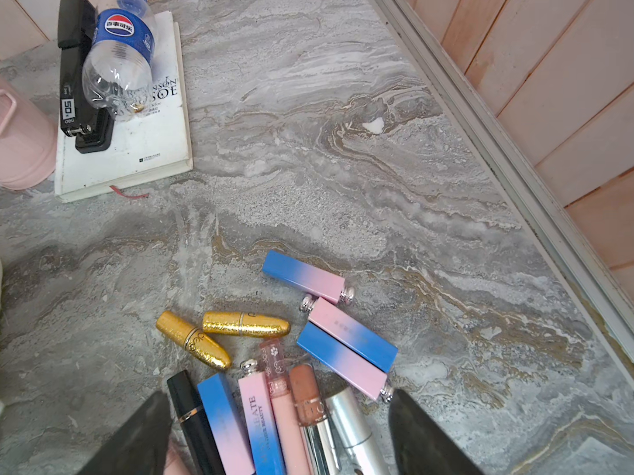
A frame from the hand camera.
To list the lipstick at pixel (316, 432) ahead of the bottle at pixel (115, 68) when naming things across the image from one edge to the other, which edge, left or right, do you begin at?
right
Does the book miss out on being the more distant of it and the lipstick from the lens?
no
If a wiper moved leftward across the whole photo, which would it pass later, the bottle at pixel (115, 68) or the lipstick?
the bottle
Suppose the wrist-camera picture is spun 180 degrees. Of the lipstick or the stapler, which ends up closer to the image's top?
the lipstick
